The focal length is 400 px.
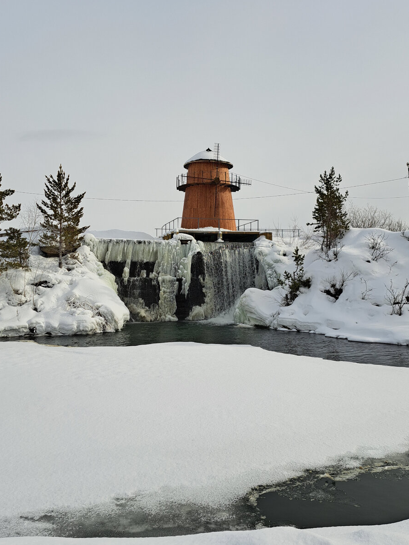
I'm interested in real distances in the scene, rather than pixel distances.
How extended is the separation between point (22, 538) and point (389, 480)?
387 centimetres

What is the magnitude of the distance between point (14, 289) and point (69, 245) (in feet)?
15.6

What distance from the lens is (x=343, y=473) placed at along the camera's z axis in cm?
473

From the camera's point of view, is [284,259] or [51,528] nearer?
[51,528]

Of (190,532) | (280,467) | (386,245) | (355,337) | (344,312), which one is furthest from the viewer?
(386,245)

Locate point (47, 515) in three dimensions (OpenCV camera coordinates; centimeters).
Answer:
(-149, 230, 375)

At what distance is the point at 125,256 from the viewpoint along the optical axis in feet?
88.1

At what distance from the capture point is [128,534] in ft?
11.5

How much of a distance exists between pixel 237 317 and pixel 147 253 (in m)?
7.74

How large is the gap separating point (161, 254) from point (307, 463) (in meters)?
22.8

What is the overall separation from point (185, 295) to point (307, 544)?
24243 millimetres

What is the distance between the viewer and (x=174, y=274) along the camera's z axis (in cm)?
2701

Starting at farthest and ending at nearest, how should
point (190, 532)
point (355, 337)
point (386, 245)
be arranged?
point (386, 245) > point (355, 337) > point (190, 532)

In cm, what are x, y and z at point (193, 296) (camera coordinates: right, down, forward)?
(-72, 161, 2714)

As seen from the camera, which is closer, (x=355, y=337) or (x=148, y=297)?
(x=355, y=337)

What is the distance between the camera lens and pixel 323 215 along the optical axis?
2656cm

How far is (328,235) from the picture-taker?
86.7 ft

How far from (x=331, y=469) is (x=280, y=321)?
16516 millimetres

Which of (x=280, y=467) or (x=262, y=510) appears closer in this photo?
(x=262, y=510)

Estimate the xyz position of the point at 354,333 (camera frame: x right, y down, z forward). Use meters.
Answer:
(6.68, 2.73, 17.71)

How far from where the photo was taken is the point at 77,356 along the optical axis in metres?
10.1

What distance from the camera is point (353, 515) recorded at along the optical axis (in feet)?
12.7

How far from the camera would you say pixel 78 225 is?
85.2 feet
